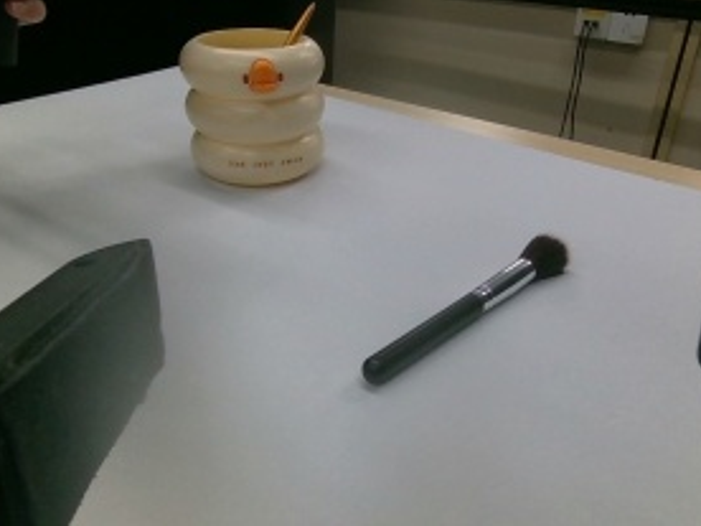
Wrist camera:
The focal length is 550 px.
How far should the jaws open to grab the holder at column 255, row 107? Reply in plain English.
Answer: My estimate is 97 millimetres.
distance the makeup brush at column 463, row 308 and the holder at column 255, row 107
Reply in plain English.
Answer: roughly 202 millimetres
Give me the range from the camera to the holder at column 255, row 107. Reply in plain English.
Answer: Roughly 375 millimetres from the viewpoint.
